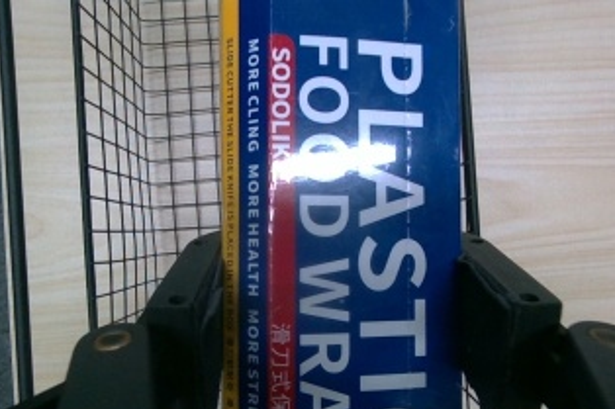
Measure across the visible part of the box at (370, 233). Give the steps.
Physical span: about 4.6 cm
Opposite edges: (224, 234), (460, 233)
Apparent span = sqrt((460 - 224)^2 + (234 - 233)^2) = 236 px
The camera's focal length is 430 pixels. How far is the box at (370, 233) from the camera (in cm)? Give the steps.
Distance from the camera = focal length * physical span / apparent span = 430 * 4.6 / 236 = 8.4 cm
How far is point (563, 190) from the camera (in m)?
0.24
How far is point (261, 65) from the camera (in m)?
0.08
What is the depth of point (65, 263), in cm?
23.9
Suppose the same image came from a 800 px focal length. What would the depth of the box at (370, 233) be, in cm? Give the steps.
Distance from the camera = focal length * physical span / apparent span = 800 * 4.6 / 236 = 15.6 cm
